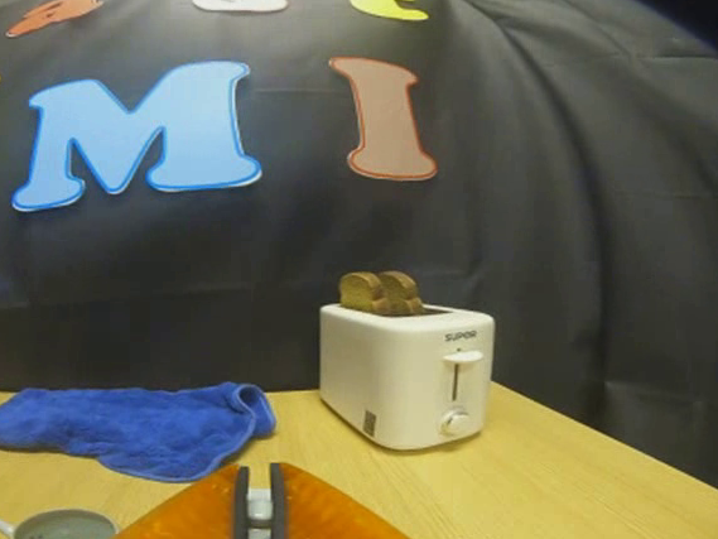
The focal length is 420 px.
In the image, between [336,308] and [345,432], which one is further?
[336,308]

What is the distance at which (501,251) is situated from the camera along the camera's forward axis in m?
0.64

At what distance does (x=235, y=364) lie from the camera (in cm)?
55.8

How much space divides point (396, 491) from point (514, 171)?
1.903ft

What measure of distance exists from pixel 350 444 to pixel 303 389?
0.21m

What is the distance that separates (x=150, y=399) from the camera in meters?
0.47

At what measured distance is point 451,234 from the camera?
626 millimetres

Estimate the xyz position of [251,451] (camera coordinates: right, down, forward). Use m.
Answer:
(-0.101, 0.207, 0.373)

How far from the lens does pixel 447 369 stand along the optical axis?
1.122 ft

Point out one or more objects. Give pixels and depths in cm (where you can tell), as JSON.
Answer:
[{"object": "wooden table", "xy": [558, 538]}, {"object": "white toaster", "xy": [408, 373], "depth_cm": 33.9}, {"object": "blue cloth", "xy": [124, 428], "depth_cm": 36.8}]

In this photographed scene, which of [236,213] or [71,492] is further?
[236,213]

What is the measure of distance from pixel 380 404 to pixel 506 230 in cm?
41.6

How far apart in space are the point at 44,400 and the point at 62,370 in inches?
3.47

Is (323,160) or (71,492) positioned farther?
(323,160)

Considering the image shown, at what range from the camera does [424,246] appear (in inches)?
24.26

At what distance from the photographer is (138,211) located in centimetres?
51.2

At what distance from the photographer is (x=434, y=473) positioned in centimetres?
31.7

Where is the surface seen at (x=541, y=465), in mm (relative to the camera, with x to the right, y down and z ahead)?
(186, 182, 321)
